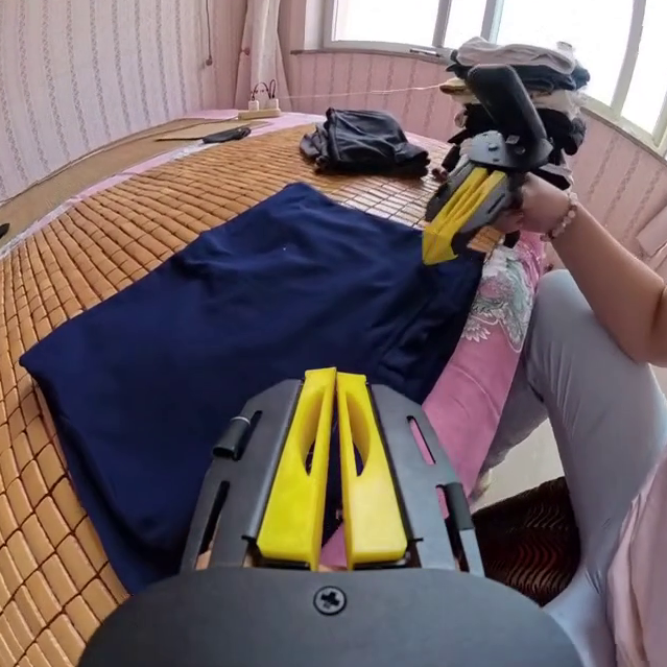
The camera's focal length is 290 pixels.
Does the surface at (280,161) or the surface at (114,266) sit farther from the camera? Looks like the surface at (280,161).
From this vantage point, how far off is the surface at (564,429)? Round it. Roughly 14 in from the viewpoint.
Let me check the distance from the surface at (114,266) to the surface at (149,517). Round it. It's about 14 in.
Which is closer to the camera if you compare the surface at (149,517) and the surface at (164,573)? The closer one is the surface at (164,573).
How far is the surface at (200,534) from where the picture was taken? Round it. Its depth is about 2 in.
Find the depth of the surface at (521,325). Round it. Estimated at 14 in.
